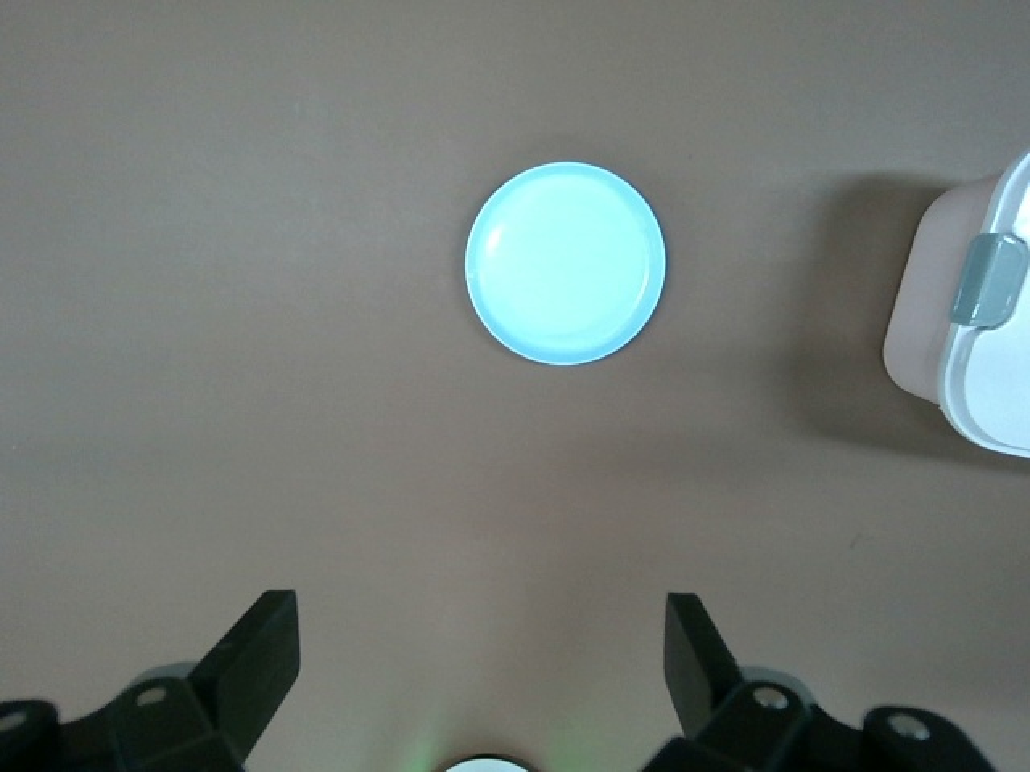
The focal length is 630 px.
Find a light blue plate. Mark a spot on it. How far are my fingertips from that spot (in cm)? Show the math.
Where the fingertips would meet: pixel (480, 628), depth ≈ 16.4 cm
Light blue plate: pixel (567, 248), depth ≈ 58.7 cm
Forward = object depth - fingertip depth = 58.7 - 16.4 = 42.3 cm
Right of the fingertips ≈ 5.5 cm
Down from the fingertips ≈ -19.8 cm
Distance = √(forward² + right² + down²) = √(42.3² + 5.5² + (-19.8)²) = 47.0 cm
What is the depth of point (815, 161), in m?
0.57
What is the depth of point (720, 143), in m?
0.57
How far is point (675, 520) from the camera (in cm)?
64.3
